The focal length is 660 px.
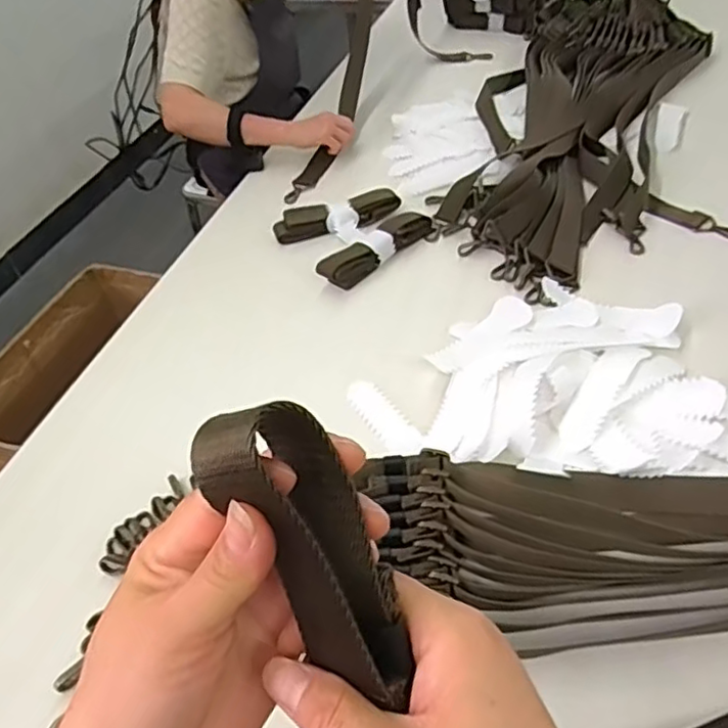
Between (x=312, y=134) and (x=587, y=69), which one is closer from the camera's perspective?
(x=312, y=134)

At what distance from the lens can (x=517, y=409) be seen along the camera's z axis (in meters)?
0.696

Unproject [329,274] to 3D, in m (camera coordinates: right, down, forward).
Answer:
(-0.047, -0.123, 0.908)

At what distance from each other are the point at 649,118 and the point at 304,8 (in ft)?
5.032

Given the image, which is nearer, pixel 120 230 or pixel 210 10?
pixel 210 10

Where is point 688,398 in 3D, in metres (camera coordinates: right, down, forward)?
(0.346, 0.037, 0.702)

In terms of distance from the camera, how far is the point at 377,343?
84.1cm

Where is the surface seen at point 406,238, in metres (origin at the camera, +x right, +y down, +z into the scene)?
(0.062, -0.184, 0.969)

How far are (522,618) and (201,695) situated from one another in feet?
1.357

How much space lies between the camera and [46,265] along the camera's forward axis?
248.2cm

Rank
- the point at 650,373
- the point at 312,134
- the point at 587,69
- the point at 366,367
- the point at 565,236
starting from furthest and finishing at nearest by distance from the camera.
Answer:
the point at 587,69, the point at 312,134, the point at 565,236, the point at 366,367, the point at 650,373

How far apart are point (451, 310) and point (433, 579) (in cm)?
39.9

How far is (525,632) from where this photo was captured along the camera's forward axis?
0.562m

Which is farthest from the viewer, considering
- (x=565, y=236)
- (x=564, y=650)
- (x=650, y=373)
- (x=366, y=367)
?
(x=565, y=236)

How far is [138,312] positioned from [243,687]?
2.503ft

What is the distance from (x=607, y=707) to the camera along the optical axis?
51.6 cm

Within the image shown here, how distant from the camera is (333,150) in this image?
1155 mm

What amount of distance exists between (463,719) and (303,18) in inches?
96.90

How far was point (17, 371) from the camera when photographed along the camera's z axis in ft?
3.671

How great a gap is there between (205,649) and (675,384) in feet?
2.122

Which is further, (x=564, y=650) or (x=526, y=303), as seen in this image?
(x=526, y=303)

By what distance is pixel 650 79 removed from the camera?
121.4 centimetres

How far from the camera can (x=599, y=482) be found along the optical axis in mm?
654
